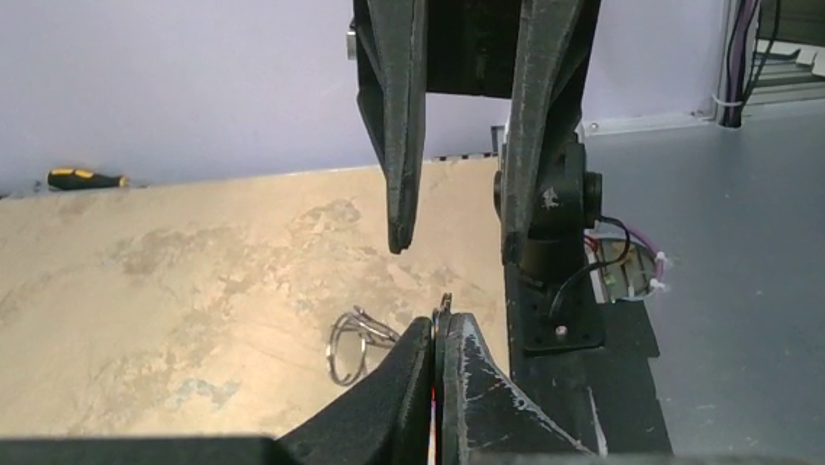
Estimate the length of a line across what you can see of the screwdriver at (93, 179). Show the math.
Real size ≈ 10.8 cm
Edge pixels: (47, 179), (126, 179)
Apparent size = 126 - 47 = 79 px
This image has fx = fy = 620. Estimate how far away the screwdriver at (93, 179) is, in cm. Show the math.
Distance from the camera = focal length * real size / apparent size = 620 * 10.8 / 79 = 84.8 cm
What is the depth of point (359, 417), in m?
0.085
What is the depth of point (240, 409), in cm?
51.9
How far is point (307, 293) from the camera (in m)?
0.625
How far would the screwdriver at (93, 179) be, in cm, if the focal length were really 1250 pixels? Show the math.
Distance from the camera = focal length * real size / apparent size = 1250 * 10.8 / 79 = 170.9 cm
